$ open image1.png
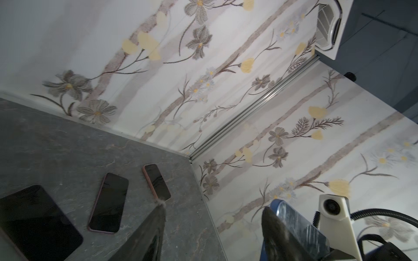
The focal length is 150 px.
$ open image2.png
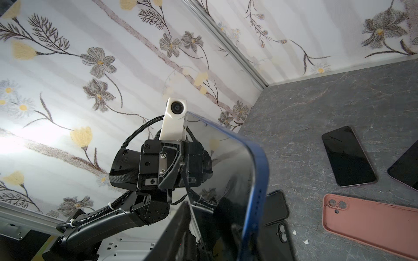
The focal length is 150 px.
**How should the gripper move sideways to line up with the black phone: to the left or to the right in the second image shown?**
Right.

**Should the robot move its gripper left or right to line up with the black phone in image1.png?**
Left.

